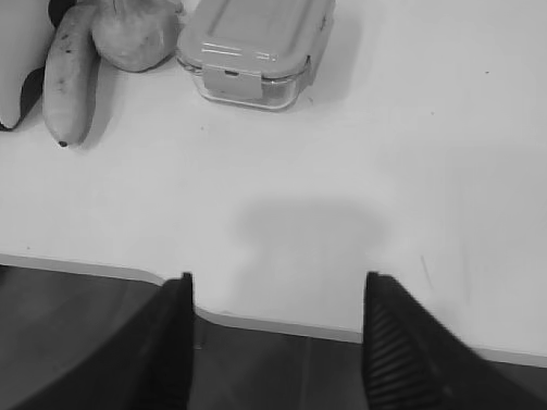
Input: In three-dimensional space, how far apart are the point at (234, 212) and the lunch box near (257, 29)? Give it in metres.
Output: That's roughly 0.142 m.
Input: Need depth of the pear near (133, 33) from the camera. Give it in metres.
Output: Depth: 0.438 m.
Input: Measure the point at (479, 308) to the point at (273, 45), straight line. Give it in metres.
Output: Straight line: 0.231 m.
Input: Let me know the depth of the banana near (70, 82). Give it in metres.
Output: I'd estimate 0.421 m.
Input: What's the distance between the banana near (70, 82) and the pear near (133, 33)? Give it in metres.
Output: Close to 0.066 m.
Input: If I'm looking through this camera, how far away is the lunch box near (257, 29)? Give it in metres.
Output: Depth: 0.408 m.
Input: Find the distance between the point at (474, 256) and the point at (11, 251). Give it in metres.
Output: Straight line: 0.316 m.
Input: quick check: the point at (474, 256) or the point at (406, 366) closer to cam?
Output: The point at (406, 366) is nearer the lens.
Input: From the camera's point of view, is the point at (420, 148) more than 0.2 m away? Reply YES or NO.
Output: YES.
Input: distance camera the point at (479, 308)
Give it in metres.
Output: Somewhere near 0.336 m.
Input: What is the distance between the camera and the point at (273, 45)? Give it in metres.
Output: Its depth is about 0.394 m.
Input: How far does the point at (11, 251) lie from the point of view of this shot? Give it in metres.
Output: It's roughly 0.374 m from the lens.
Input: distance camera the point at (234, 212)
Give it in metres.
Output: 0.385 m, roughly.
